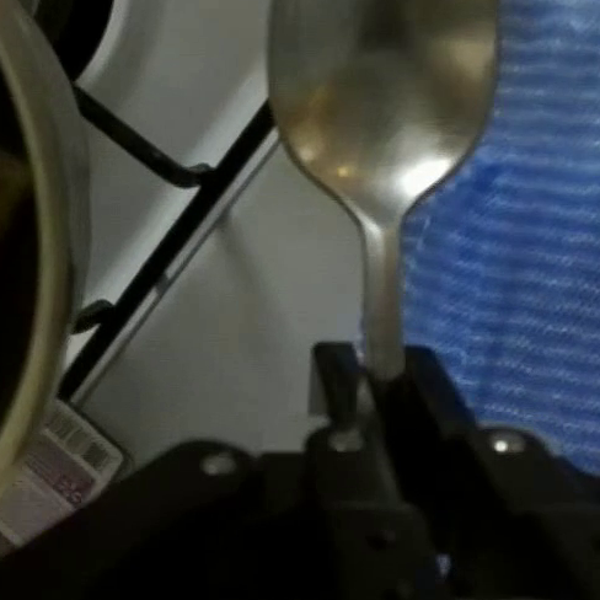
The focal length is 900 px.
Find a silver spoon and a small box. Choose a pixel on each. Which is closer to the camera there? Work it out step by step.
Silver spoon: at (385, 82), depth ~ 16.3 cm
Small box: at (58, 459), depth ~ 27.0 cm
Depths: 16.3 < 27.0
Closer: silver spoon
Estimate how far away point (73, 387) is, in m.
0.30
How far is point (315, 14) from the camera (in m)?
0.16
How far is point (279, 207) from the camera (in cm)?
27.5
